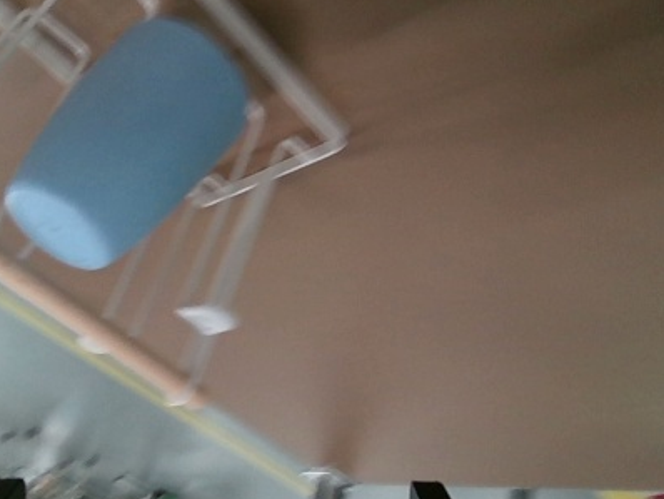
Looking through the camera, point x=202, y=19 is about 0.347 m away.
The camera sees point x=246, y=72 at a depth of 0.369 m.
Of point x=216, y=302 and point x=199, y=239, the one farther from the camera is point x=199, y=239.
